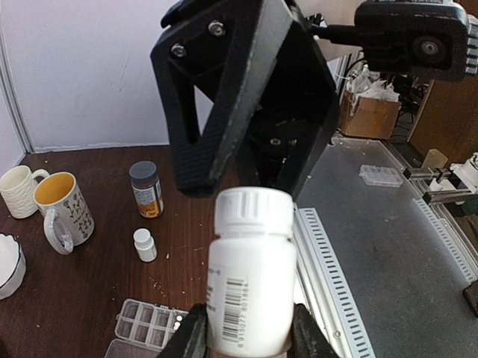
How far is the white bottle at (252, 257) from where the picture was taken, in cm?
7.8
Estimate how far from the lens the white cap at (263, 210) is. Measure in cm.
8.3
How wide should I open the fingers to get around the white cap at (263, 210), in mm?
15
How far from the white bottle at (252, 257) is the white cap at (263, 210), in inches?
0.6
